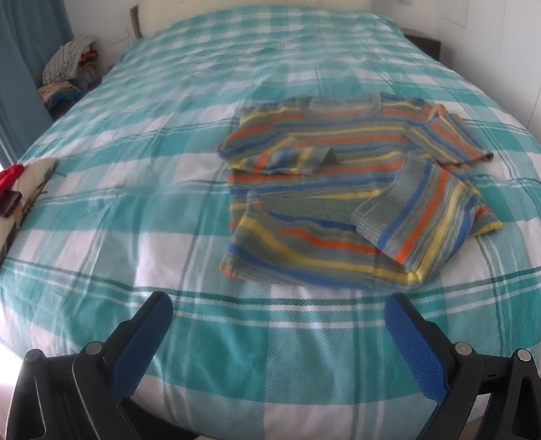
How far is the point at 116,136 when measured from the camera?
522 millimetres

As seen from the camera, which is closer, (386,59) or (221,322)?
(221,322)

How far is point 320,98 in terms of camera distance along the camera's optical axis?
0.473m

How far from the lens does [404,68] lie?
0.580 m

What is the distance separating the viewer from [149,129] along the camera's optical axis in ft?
1.639

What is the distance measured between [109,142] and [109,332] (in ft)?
1.579

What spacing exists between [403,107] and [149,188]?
18.99 inches

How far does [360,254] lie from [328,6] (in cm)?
168.5

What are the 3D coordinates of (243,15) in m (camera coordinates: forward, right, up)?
(1.159, -0.169, 1.224)

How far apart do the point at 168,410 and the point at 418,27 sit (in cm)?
236.2

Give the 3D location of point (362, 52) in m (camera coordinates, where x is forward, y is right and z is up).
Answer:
(0.721, 0.324, 0.597)

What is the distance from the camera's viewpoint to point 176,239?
29.3 cm

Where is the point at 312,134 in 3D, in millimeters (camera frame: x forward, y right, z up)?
(396, 69, 139)

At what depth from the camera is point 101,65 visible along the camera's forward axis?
62.38 inches

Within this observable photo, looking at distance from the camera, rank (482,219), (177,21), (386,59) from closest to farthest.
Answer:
(482,219)
(386,59)
(177,21)

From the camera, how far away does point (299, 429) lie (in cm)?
15.6

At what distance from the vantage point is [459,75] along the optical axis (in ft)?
1.849

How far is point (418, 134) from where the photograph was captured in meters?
0.364

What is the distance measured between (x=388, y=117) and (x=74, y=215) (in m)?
0.596

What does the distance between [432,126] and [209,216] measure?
0.409 meters

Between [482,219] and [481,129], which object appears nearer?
[482,219]

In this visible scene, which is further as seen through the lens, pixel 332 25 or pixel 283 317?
pixel 332 25

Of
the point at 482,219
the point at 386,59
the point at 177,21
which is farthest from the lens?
the point at 177,21
